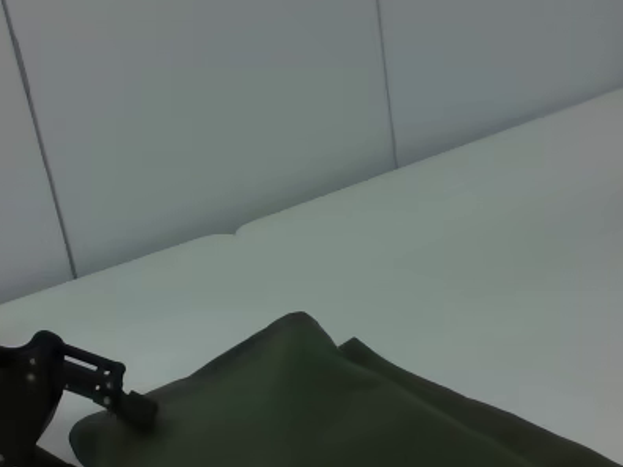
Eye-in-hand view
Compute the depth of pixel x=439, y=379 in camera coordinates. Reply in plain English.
In camera coordinates, pixel x=439, y=379 has a depth of 602 millimeters.
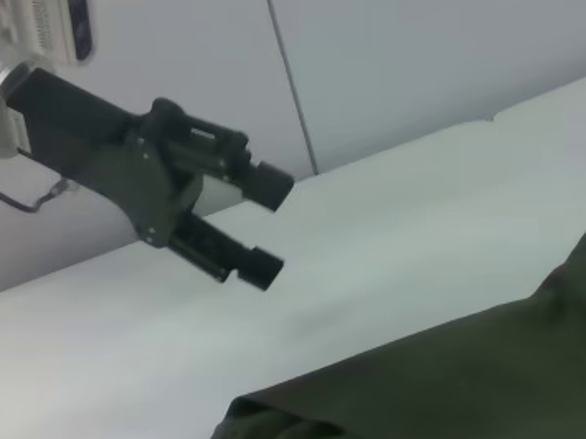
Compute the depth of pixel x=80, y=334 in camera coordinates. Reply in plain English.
In camera coordinates, pixel x=80, y=334 has a depth of 685 millimeters.
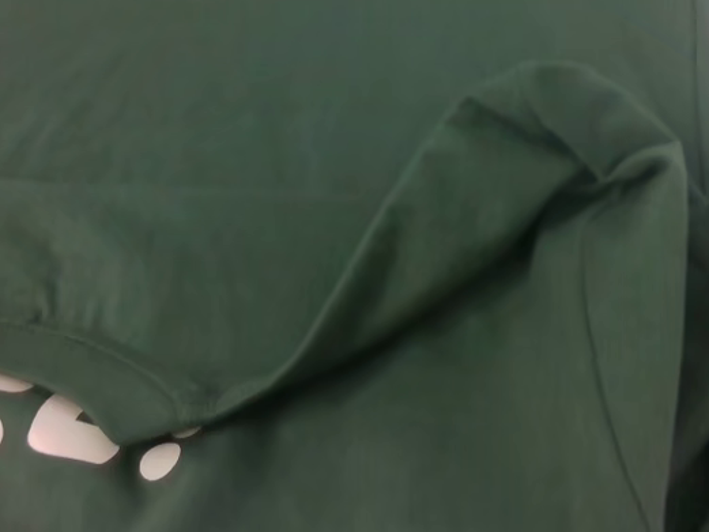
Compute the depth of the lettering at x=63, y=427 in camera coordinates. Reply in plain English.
In camera coordinates, the lettering at x=63, y=427 has a depth of 257 millimeters.
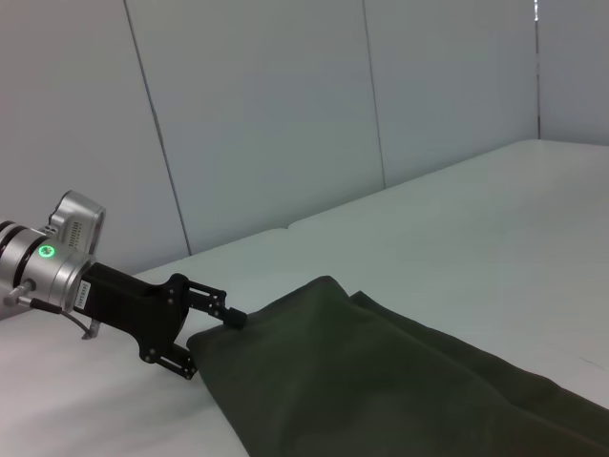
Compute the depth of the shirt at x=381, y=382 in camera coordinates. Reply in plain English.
In camera coordinates, the shirt at x=381, y=382 has a depth of 497 millimeters.
